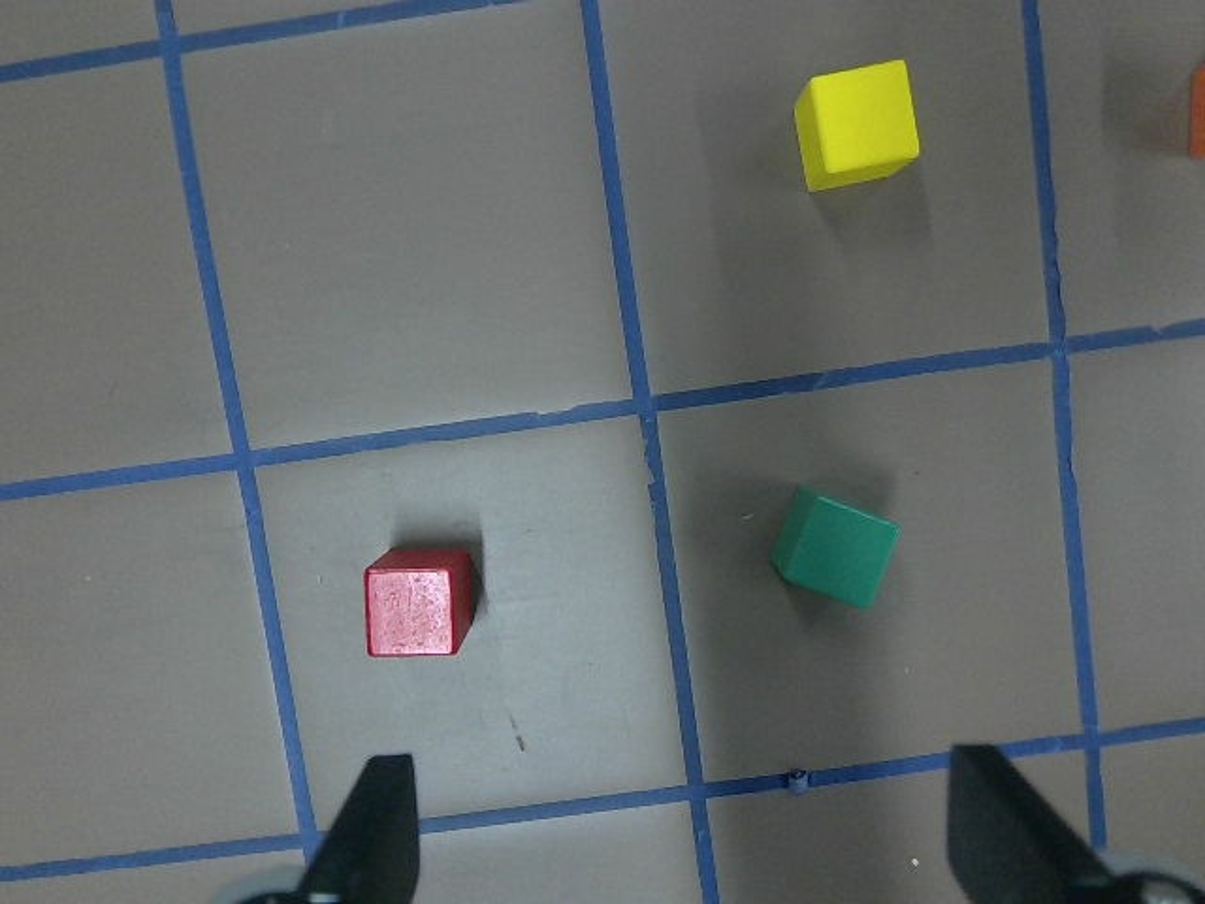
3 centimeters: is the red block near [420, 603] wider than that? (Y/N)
Y.
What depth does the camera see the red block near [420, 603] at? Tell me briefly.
Its depth is about 47.4 centimeters.
